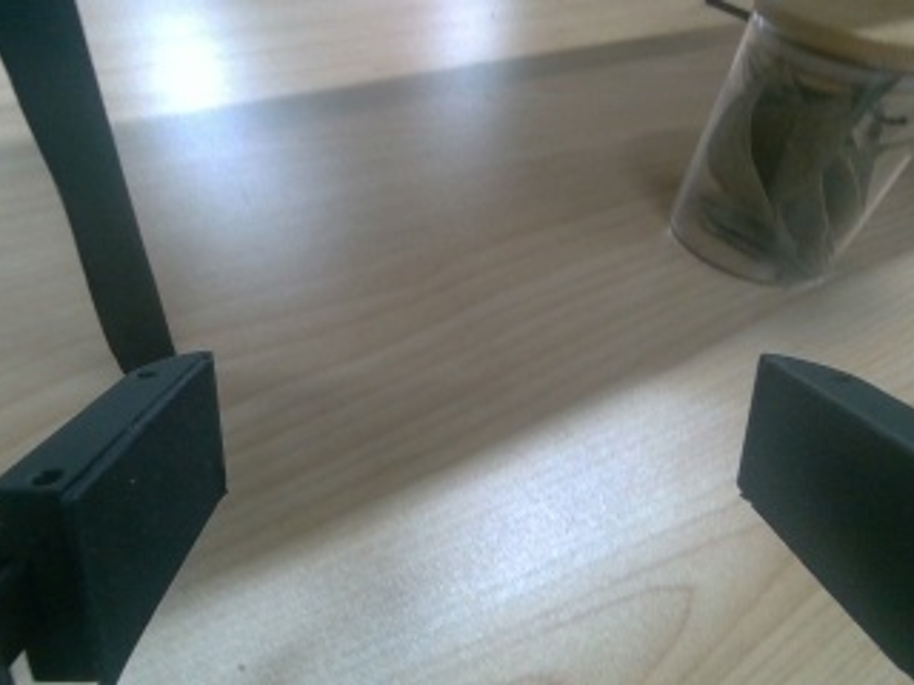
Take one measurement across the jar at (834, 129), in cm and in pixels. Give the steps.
Actual size ≈ 6.5 cm
Opposite edges: (738, 54), (896, 178)
Apparent size = √((896 - 738)² + (178 - 54)²) = 201 px
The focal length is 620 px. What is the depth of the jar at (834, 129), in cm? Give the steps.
Depth = focal length · actual size / apparent size = 620 · 6.5 / 201 = 20.0 cm
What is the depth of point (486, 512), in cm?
15.5
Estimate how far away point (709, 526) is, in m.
0.16
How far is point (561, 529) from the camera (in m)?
0.15
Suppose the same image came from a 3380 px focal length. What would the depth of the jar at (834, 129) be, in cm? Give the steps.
Depth = focal length · actual size / apparent size = 3380 · 6.5 / 201 = 109.3 cm
